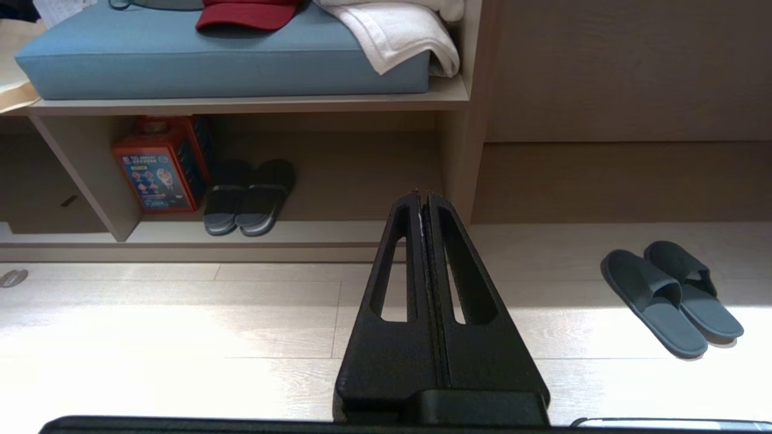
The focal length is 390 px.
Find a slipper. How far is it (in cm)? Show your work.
Pixel: (647, 288)
Edge pixels: (640, 318), (678, 283)
Apparent size = √((678 − 640)² + (318 − 283)²) = 52 px
True size ≈ 10.9 cm
Depth = focal length × true size / apparent size = 390 × 10.9 / 52 = 81.8 cm
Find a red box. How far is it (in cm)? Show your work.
Pixel: (154, 154)
Edge pixels: (144, 133), (184, 211)
Apparent size = √((184 − 144)² + (211 − 133)²) = 88 px
True size ≈ 20.5 cm
Depth = focal length × true size / apparent size = 390 × 20.5 / 88 = 90.9 cm
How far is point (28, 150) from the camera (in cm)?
123.4
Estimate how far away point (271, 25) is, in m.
0.673
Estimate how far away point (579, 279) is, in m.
0.920
